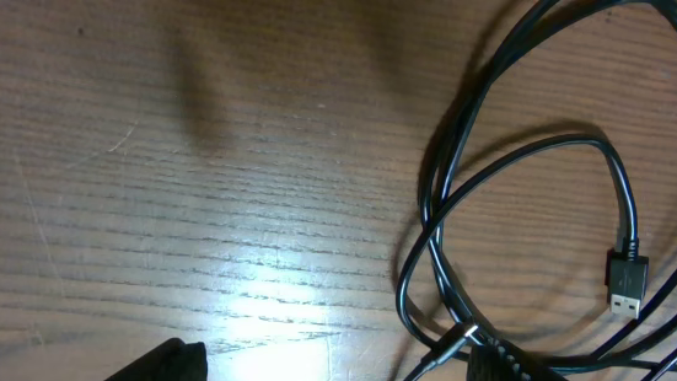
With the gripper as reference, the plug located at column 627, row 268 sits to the right.
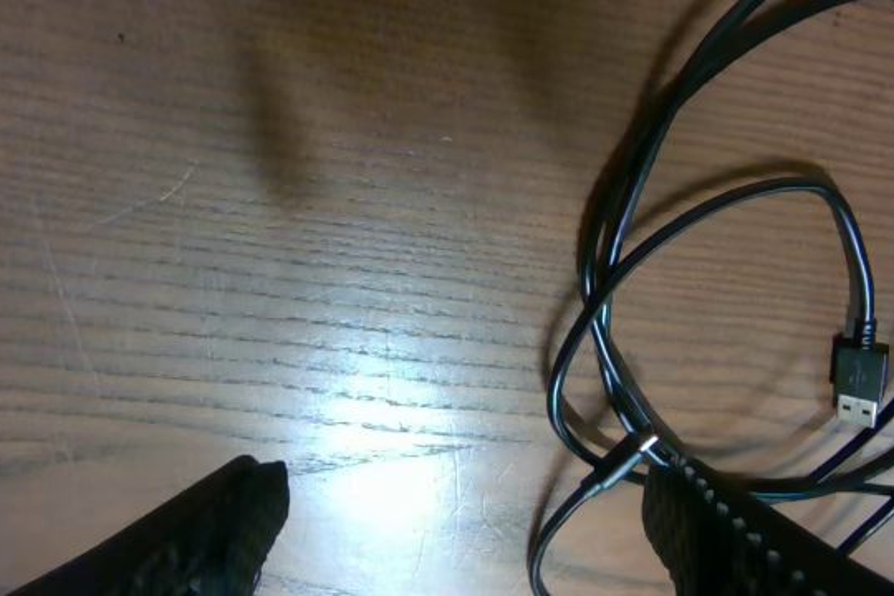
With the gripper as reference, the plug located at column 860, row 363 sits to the right.
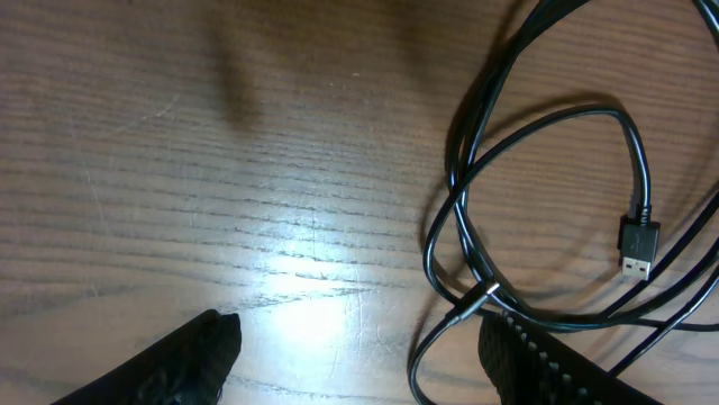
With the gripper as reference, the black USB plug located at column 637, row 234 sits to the right.
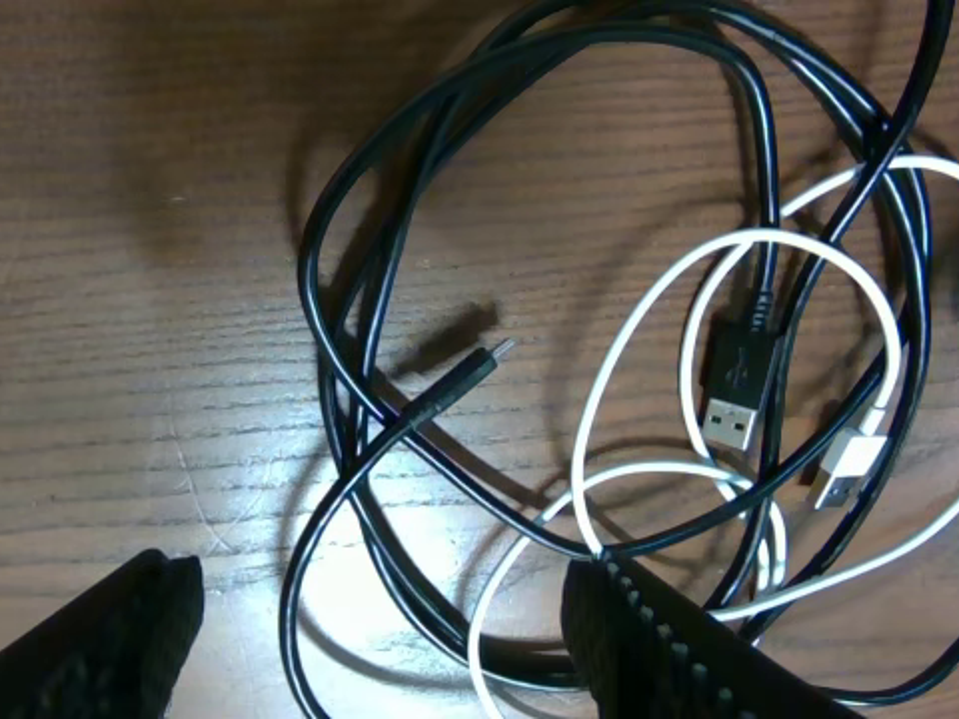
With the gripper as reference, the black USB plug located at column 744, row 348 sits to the right.
